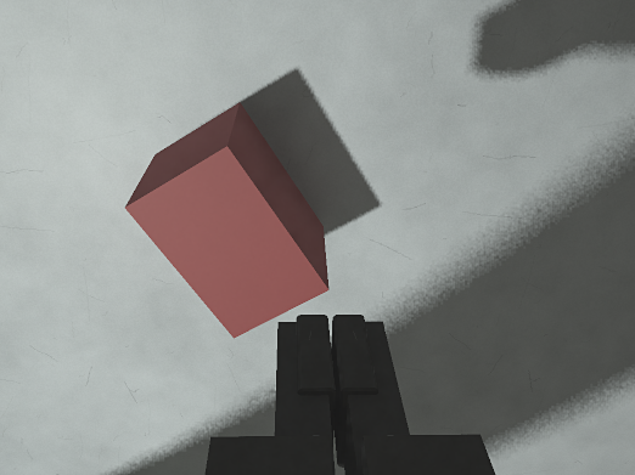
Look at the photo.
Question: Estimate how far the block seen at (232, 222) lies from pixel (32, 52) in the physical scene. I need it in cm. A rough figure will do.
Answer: ~12 centimetres

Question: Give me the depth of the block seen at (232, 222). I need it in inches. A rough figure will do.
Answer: ~10 inches

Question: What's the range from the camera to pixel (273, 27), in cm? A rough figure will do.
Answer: ~26 centimetres

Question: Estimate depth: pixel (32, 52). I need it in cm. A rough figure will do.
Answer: ~27 centimetres

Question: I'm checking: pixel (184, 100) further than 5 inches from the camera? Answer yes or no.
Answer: Yes

